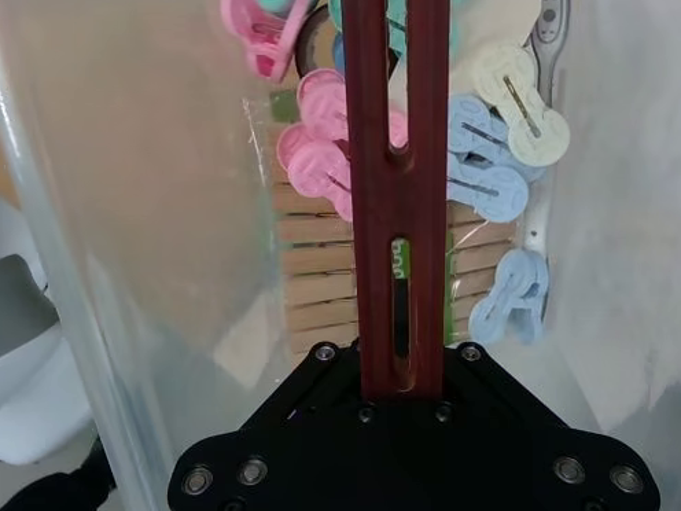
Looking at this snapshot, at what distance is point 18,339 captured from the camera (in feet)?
1.646

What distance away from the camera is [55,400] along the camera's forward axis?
3.074ft

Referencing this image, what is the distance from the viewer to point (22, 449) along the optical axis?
95.5 centimetres

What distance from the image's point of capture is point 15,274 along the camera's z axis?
1.733 ft
